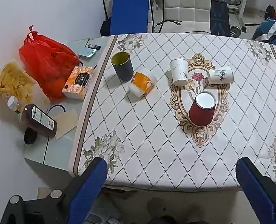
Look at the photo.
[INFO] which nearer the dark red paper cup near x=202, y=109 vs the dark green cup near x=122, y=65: The dark red paper cup.
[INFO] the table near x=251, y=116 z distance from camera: 508 millimetres.
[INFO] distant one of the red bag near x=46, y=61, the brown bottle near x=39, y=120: The red bag.
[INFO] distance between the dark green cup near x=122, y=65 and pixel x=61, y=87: 305 millimetres.
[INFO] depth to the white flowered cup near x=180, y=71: 584 millimetres.
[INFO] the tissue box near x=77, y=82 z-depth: 665 millimetres.
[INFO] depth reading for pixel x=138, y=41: 790 millimetres.
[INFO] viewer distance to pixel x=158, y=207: 1054 millimetres.
